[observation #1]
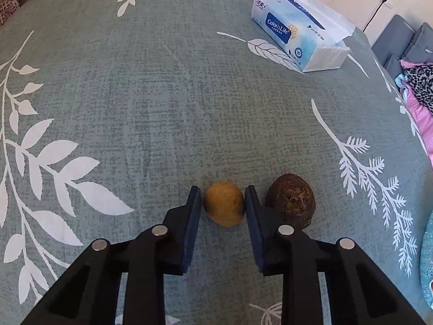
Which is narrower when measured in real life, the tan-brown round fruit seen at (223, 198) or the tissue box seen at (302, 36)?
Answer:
the tan-brown round fruit
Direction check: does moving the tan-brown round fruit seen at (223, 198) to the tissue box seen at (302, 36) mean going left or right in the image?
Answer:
right
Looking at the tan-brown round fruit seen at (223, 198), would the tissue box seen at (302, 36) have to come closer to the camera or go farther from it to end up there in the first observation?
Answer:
closer
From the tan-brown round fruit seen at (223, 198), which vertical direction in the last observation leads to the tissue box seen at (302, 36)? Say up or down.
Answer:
up
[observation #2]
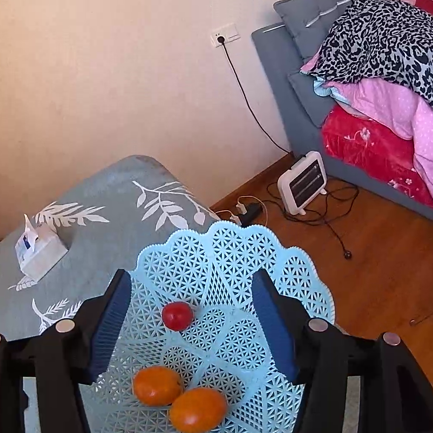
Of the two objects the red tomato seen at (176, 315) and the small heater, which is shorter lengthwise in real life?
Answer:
the red tomato
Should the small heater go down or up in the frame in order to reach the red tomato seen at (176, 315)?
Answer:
down
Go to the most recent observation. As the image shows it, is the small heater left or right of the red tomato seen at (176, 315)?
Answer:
right
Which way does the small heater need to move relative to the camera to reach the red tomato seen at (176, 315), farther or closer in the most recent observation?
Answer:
closer
